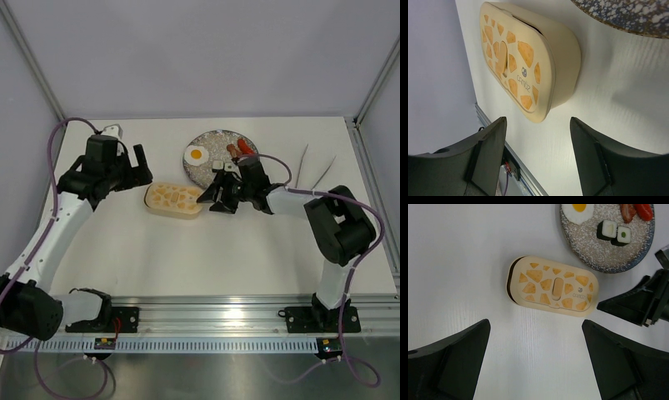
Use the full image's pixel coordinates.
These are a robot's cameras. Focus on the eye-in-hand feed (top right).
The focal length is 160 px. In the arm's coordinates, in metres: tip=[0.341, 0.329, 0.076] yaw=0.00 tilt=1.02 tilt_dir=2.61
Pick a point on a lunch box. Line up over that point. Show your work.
Lunch box: pixel (526, 61)
Spot straight below the gripper: (549, 116)
Error right in the picture ≈ -0.032 m
Error up in the picture ≈ 0.048 m
Picture right, in the arm's axes = (cos(yaw), sin(yaw)) = (cos(0.00), sin(0.00)) = (1.000, 0.000)
Picture up, in the arm's axes = (-sin(yaw), cos(yaw)) = (0.000, 1.000)
Move = error right × picture right + error up × picture up = -0.032 × (1.000, 0.000) + 0.048 × (0.000, 1.000) = (-0.032, 0.048) m
New position = tip + move = (0.341, 0.329) + (-0.032, 0.048) = (0.309, 0.377) m
Distance to move = √((-0.032)² + 0.048²) = 0.058 m
Lined up already (within 0.02 m)? 0.058 ≥ 0.02, so no
